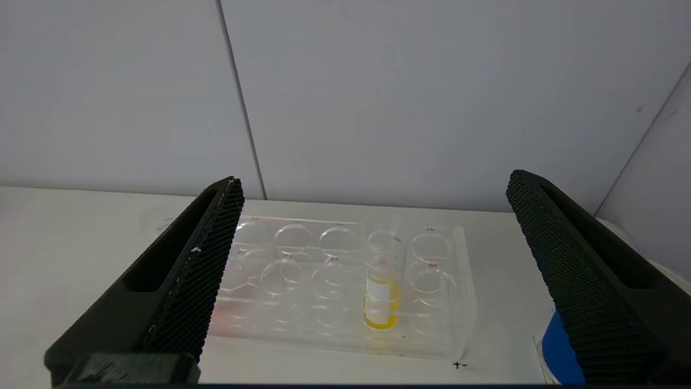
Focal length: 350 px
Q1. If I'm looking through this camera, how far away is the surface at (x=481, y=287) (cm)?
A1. 32.7cm

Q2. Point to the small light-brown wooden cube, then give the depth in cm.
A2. no small light-brown wooden cube visible

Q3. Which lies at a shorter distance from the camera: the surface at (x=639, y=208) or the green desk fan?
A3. no green desk fan in this image

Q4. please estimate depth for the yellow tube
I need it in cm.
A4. 24.0cm

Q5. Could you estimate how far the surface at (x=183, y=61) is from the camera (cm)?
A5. 32.8cm

